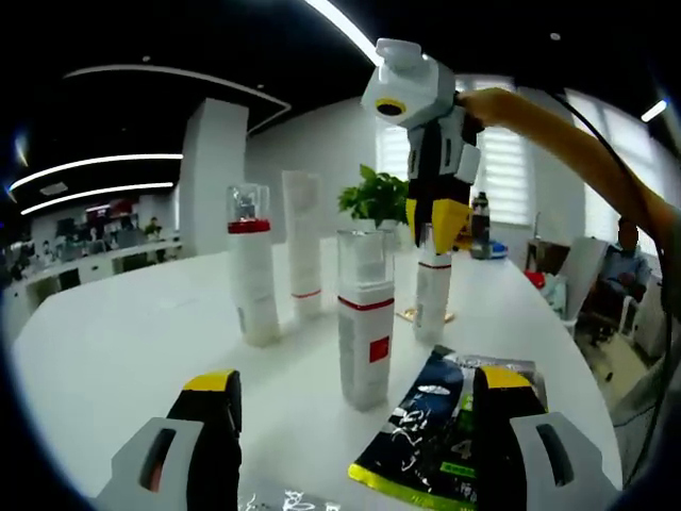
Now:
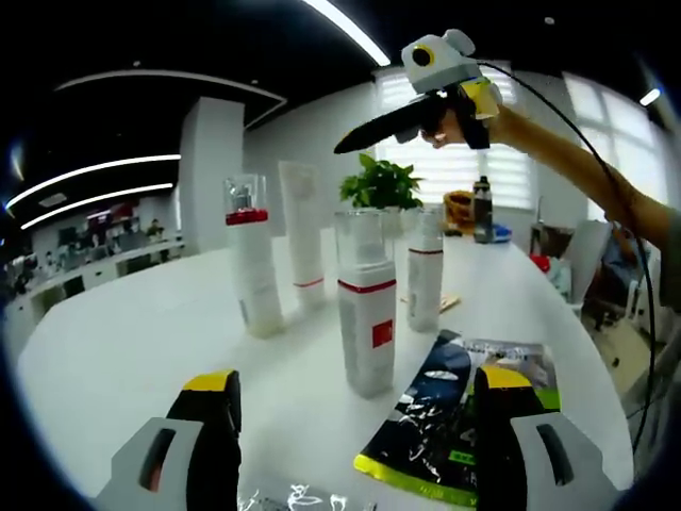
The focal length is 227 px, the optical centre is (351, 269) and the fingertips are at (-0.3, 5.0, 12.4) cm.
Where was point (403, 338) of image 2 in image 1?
[399, 353]
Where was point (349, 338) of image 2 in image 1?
[347, 352]
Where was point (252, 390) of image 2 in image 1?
[250, 396]
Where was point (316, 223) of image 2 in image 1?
[317, 232]
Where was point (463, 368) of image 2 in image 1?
[456, 383]
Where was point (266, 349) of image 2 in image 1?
[262, 358]
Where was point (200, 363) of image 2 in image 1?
[195, 367]
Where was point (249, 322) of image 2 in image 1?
[246, 330]
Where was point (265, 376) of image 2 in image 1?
[260, 385]
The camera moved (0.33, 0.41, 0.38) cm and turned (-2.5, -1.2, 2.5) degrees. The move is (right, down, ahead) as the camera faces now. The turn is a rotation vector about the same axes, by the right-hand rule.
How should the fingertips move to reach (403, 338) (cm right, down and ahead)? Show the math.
Same point in image 1: (399, 353)
Lens distortion: small
Without the rotation = (399, 353) rotated by (2.5, 1.2, -2.5) degrees = (407, 340)
Shift in x = 407 − 403 = 4 px, too small to triangulate
Depth by eye ≈ 21.3 cm
Right of the camera ≈ 5.2 cm
Down from the camera ≈ 6.7 cm
From the fingertips = (right, down, depth) − fingertips = (5.2, 6.7, 21.3) − (-0.3, 5.0, 12.4) = (5.5, 1.7, 8.9) cm
Between the fingers? no
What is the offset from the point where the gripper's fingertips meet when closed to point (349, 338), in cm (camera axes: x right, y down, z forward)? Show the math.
Same point in image 1: (347, 352)
Lens distortion: small
Without the rotation = (347, 352) rotated by (2.5, 1.2, -2.5) degrees = (355, 341)
Shift in x = 355 − 349 = 6 px, too small to triangulate
Depth by eye ≈ 13.4 cm
Right of the camera = (x − centre x) × depth / focal length = (349 − 351) × 13.4 / 227 = -0.1 cm
Down from the camera = (y − centre y) × depth / focal length = (338 − 269) × 13.4 / 227 = 4.1 cm
From the fingertips = (right, down, depth) − fingertips = (-0.1, 4.1, 13.4) − (-0.3, 5.0, 12.4) = (0.2, -0.9, 1.0) cm
Between the fingers? maybe
